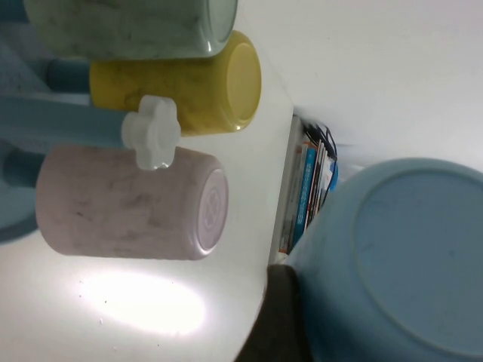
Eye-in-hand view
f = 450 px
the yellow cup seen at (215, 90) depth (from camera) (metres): 0.245
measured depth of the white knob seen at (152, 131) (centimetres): 18.3
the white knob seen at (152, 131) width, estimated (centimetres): 2.7
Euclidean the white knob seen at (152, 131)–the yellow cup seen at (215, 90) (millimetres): 72
